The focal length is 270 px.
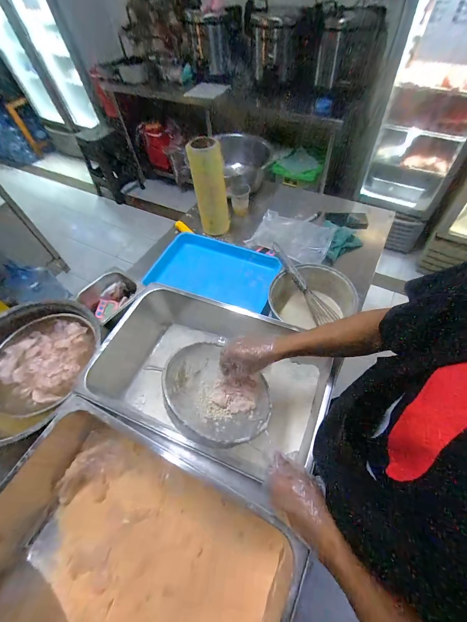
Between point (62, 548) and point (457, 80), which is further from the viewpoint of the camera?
point (457, 80)

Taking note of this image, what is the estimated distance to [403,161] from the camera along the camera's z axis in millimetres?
1613

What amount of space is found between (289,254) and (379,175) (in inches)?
53.72

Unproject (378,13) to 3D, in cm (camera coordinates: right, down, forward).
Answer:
(59.4, -121.1, 109.0)

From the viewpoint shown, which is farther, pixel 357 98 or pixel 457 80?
pixel 357 98

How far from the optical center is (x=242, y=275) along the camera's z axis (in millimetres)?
955

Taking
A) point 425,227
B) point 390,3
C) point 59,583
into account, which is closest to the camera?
point 59,583

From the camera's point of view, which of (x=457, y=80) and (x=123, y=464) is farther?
(x=457, y=80)

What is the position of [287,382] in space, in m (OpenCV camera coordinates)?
(0.143, 0.185, 0.683)

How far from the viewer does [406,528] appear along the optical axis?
0.329 metres

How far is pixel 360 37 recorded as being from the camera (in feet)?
4.000

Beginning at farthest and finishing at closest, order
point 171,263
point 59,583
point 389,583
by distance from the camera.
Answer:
point 171,263 > point 59,583 > point 389,583

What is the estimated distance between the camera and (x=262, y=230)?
97.4cm

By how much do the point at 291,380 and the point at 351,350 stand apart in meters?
0.221

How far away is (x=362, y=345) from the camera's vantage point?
495 millimetres

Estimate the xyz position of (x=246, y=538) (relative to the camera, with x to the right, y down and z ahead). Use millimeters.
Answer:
(30, 474, 548)

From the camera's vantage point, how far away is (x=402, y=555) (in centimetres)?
31.1

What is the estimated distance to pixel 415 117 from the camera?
140.8cm

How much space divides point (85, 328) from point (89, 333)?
0.081 ft

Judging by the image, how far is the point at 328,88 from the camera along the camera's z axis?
1514 millimetres

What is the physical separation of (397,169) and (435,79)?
47.6cm

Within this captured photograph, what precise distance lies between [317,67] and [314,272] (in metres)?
1.200

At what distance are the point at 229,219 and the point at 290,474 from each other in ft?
3.302
